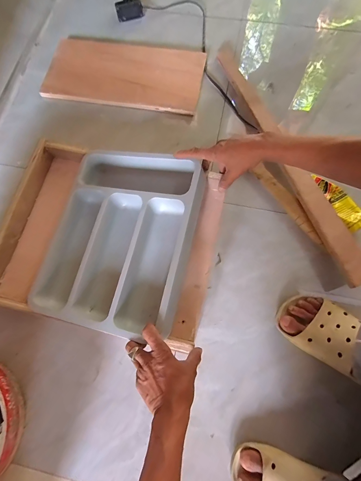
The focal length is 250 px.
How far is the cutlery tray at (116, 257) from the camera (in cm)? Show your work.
Opposite edges: (140, 153), (96, 330)
Real size ≈ 37.4 cm
Size in the image = √((140 − 96)² + (330 − 153)²) = 182 px
Distance from the camera = focal length × real size ÷ size in the image = 250 × 37.4 ÷ 182 = 51.4 cm
